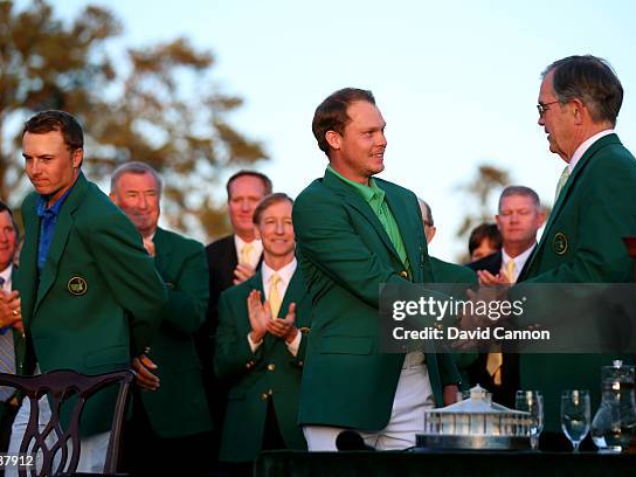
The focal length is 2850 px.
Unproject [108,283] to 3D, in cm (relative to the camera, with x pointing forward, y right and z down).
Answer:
(1183, -87, 19)

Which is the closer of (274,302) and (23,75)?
(274,302)

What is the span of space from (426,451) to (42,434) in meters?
2.78

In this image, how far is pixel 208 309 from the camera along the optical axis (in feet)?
56.8

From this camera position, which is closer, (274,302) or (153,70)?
(274,302)

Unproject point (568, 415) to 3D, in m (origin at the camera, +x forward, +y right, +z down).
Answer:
(8.51, 0.75, 0.53)

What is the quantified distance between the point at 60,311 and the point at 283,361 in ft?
12.0

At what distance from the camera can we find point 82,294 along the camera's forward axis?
11.8m

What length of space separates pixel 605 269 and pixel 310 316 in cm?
568

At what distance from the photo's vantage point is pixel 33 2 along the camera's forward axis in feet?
163

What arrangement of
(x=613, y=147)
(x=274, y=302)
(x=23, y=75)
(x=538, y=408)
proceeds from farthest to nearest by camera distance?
(x=23, y=75) > (x=274, y=302) > (x=613, y=147) > (x=538, y=408)

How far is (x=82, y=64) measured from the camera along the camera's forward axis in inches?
1982

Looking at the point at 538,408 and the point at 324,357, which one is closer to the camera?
the point at 538,408

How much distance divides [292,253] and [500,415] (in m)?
8.18

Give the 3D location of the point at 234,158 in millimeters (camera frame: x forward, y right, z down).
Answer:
(48373, -1419, -1359)

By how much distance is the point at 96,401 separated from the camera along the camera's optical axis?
11616 mm

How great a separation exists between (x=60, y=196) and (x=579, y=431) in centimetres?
404

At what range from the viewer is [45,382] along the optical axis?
10.1 m

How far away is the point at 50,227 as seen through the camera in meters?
12.0

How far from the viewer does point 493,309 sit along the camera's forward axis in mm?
10118

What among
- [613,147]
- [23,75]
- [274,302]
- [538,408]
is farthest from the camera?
[23,75]

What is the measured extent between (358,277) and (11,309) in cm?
352

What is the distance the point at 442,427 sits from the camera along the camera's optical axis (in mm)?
7676
